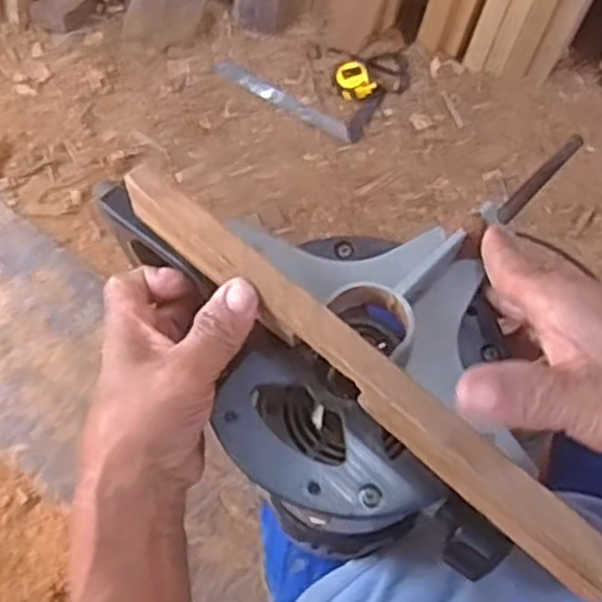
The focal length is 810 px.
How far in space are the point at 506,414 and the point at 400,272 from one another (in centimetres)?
13.0

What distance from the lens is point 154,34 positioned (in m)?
1.459

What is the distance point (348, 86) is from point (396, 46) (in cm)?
12.2

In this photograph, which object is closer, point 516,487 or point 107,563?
point 516,487

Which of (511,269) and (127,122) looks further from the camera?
(127,122)

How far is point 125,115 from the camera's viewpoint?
4.886 ft

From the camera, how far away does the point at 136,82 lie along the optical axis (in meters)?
1.487

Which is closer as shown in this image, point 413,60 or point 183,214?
point 183,214

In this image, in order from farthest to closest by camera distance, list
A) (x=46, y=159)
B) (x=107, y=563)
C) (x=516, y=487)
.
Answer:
(x=46, y=159), (x=107, y=563), (x=516, y=487)

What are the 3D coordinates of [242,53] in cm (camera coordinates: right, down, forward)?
(-10.9, -46.6, 151.3)

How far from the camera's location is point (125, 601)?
1.268 ft

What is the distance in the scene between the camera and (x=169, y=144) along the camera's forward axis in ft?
4.690

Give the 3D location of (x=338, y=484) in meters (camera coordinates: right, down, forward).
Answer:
(0.018, 0.087, 0.388)

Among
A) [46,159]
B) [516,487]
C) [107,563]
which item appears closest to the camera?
[516,487]

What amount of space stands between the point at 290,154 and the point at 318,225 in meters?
0.157

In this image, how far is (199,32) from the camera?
4.964 ft

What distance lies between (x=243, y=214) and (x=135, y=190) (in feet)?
3.394

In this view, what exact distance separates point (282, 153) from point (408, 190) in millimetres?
240

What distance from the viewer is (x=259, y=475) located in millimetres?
395

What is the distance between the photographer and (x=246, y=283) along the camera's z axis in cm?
39.9

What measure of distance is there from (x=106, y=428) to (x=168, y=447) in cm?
3.1

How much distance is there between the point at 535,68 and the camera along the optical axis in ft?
4.591

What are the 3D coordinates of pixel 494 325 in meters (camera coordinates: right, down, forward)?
(0.102, 0.013, 0.427)
